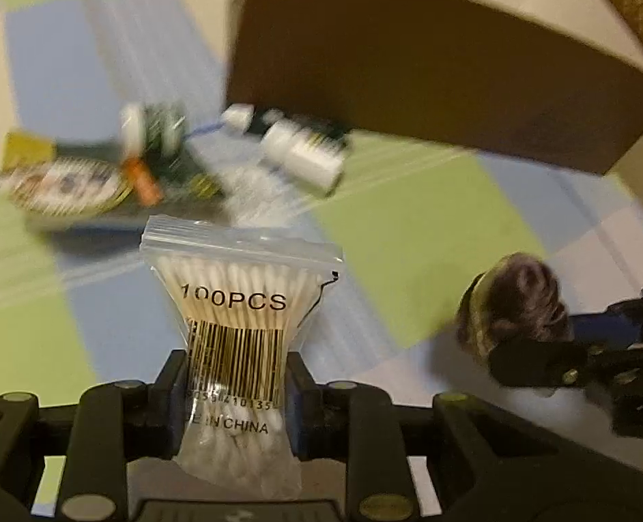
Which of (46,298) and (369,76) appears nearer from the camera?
(46,298)

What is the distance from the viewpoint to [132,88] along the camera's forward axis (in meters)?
0.299

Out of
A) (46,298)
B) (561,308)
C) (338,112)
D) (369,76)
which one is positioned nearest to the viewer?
(561,308)

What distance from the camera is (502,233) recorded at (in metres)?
0.330

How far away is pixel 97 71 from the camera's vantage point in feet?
0.978

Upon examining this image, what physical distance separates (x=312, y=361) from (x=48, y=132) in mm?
202

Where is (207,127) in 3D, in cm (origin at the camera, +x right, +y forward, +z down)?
(-6.9, 30.2, -8.3)

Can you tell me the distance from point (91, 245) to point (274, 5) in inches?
6.22

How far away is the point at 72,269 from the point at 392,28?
21.5cm

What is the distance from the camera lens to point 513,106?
324mm

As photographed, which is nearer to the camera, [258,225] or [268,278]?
[268,278]

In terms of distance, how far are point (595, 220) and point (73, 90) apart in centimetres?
39.9

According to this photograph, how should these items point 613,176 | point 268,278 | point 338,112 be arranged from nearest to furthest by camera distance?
point 268,278 < point 338,112 < point 613,176

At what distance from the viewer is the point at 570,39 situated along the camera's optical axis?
27.0 cm

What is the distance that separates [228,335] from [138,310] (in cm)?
10.3

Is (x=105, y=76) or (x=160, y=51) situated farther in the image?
(x=160, y=51)

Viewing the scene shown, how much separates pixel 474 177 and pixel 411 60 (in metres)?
0.103

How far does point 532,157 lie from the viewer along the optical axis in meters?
0.374

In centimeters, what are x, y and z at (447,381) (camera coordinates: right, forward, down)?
(6.8, 26.1, 6.4)

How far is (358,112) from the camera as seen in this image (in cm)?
32.2

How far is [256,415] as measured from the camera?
5.50 inches

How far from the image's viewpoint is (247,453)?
0.136 meters

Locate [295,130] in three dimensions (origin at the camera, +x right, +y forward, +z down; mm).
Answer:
(-14, 288, -75)
